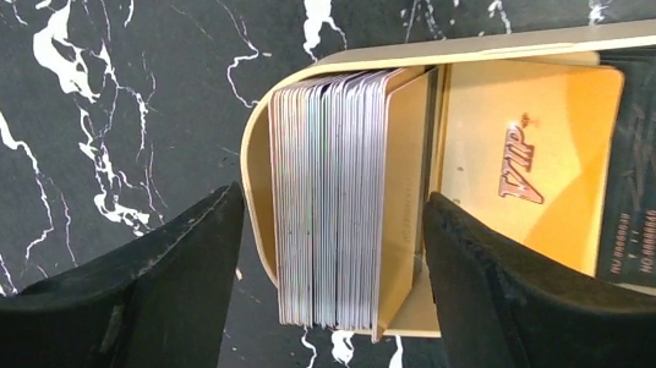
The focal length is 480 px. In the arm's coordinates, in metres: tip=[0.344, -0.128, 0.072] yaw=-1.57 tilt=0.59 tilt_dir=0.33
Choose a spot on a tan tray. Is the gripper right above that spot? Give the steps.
Tan tray: pixel (416, 319)
Going straight down, the gripper lands at: (330, 201)
Error right in the image ≈ 0.028 m
Error up in the image ≈ -0.048 m
Image right, in the arm's axes = (cos(yaw), sin(yaw)) = (cos(-1.57), sin(-1.57)) = (0.001, -1.000)
Image up, in the arm's axes = (-sin(yaw), cos(yaw)) = (1.000, 0.001)
Move = error right × image right + error up × image up = 0.028 × (0.001, -1.000) + (-0.048) × (1.000, 0.001) = (-0.048, -0.028) m
Goal = tip + move = (0.344, -0.128) + (-0.048, -0.028) = (0.296, -0.156) m
Distance to move = √((-0.048)² + (-0.028)²) = 0.056 m
Lined up (within 0.02 m)? 0.056 ≥ 0.02, so no
